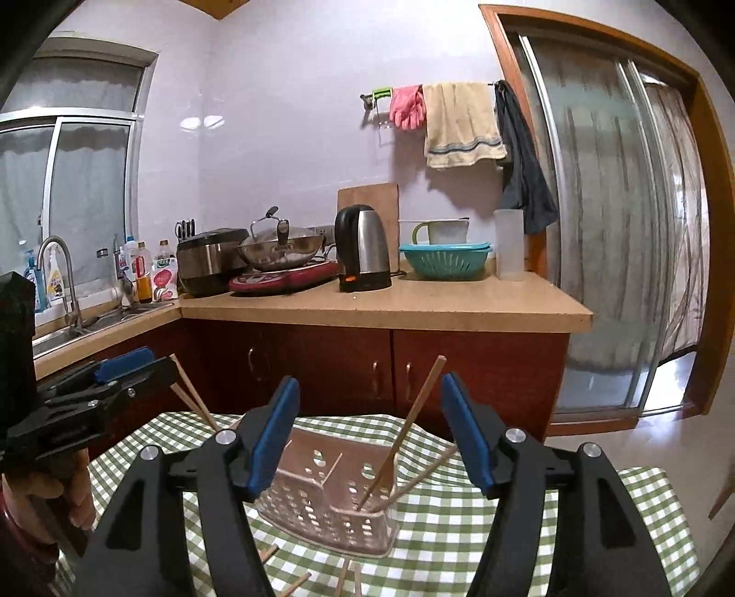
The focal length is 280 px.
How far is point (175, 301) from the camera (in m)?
0.886
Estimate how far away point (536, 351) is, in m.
0.477
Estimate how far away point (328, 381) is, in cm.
65.3
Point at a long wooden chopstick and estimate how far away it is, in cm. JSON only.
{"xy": [440, 361], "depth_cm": 20.7}
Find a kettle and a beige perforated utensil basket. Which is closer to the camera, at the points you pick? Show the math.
Kettle: pixel (361, 241), depth ≈ 70.4 cm
Beige perforated utensil basket: pixel (299, 496), depth ≈ 21.3 cm
Depths: 21.3 < 70.4
Closer: beige perforated utensil basket
